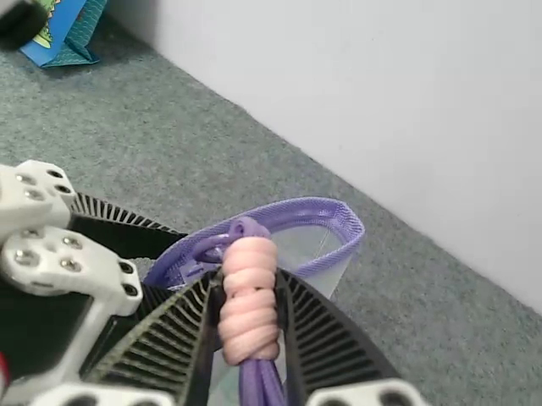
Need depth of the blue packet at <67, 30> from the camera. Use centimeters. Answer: 47.5 cm
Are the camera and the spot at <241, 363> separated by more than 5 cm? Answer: yes
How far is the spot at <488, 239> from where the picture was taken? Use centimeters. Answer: 46.4 cm
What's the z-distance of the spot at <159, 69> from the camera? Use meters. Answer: 0.568 m
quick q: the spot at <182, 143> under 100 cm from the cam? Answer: yes
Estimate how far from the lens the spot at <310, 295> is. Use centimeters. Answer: 11.2 cm
